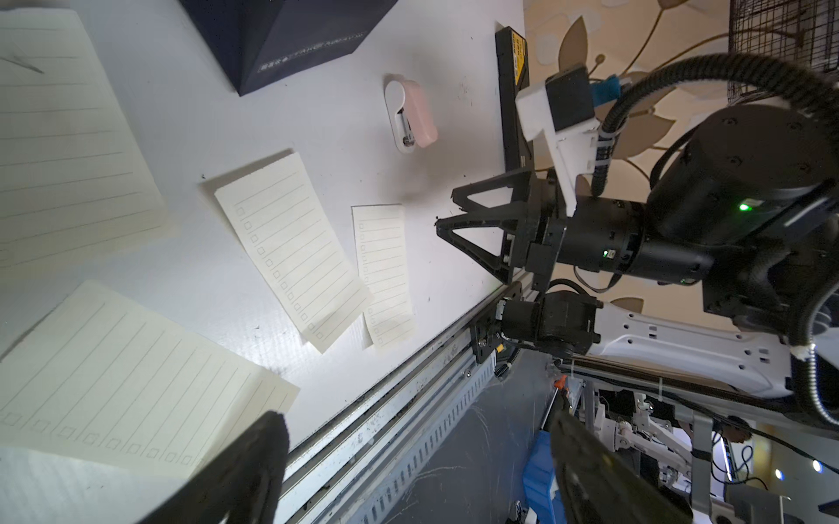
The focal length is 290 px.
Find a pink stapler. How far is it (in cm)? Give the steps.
Pixel: (412, 122)
Endpoints: (389, 119), (428, 107)
Apparent size = sqrt((428 - 389)**2 + (119 - 107)**2) = 41 px
Physical size ~ 4.2 cm
Distance from the camera = focal length * physical size / apparent size = 290 * 4.2 / 41 = 29.7 cm
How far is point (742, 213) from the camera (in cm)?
17.4
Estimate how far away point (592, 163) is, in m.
0.21
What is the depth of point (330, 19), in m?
0.18
